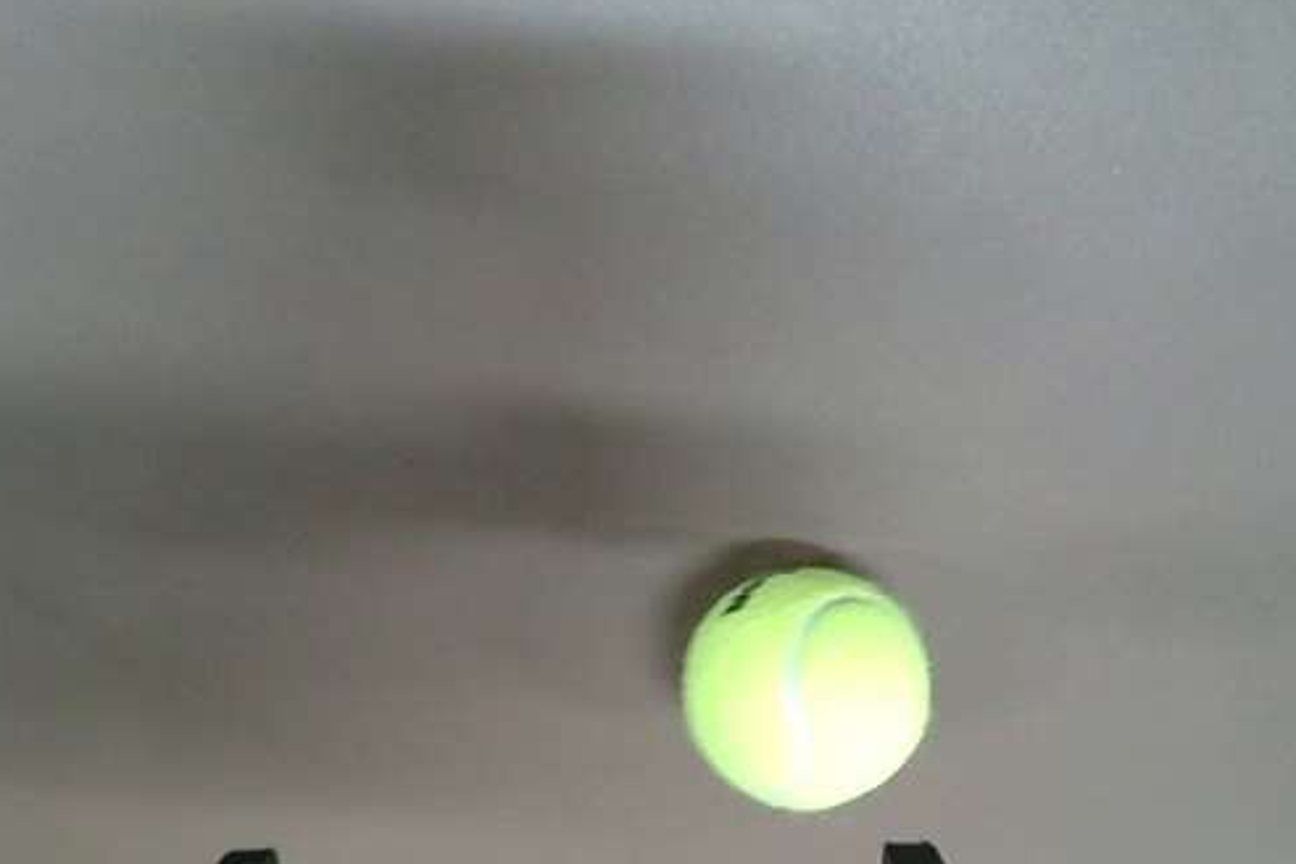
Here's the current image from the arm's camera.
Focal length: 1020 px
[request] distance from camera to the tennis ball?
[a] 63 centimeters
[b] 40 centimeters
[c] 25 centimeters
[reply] [c]
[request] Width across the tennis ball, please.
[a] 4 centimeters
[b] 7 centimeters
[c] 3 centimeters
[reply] [b]
